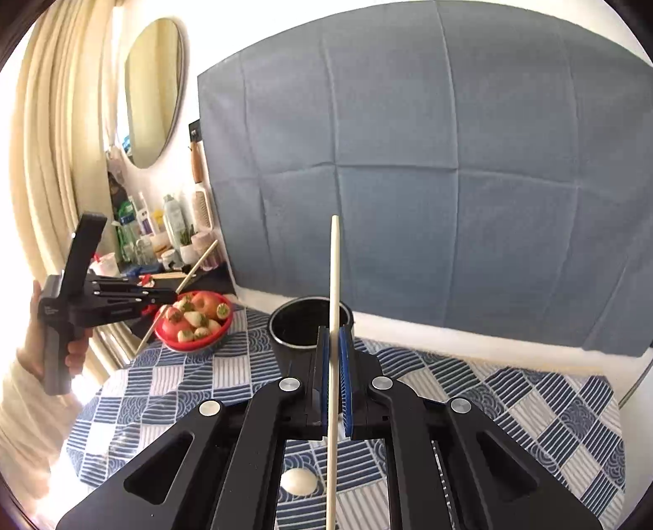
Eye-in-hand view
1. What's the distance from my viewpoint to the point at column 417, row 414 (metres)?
0.062 m.
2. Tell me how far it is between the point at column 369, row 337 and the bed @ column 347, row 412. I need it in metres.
Bed not found.
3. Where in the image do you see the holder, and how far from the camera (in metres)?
column 296, row 326, 0.348 m
